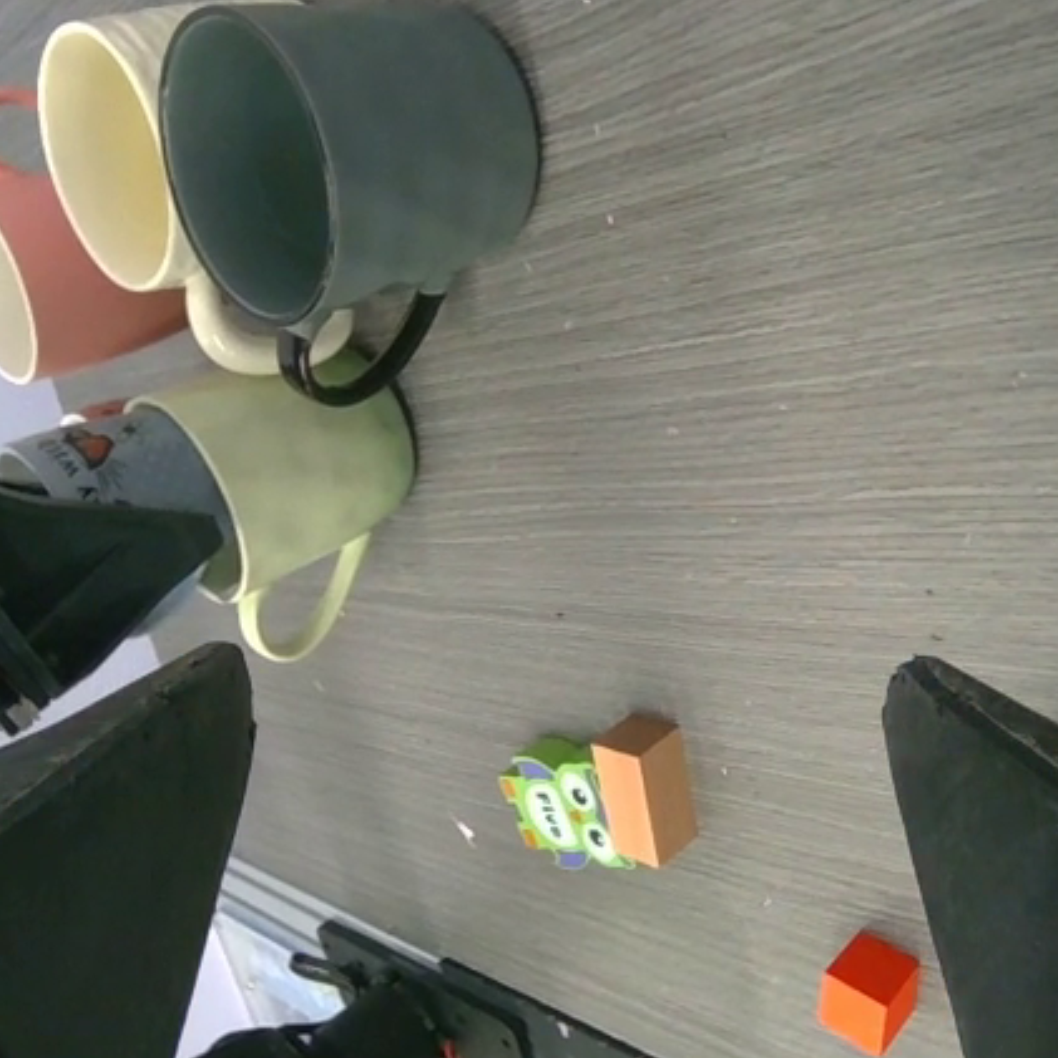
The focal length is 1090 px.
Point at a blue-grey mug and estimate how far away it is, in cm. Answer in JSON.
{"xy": [345, 116], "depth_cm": 29.0}
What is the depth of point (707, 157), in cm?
31.1
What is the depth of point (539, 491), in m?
0.415
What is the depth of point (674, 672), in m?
0.402
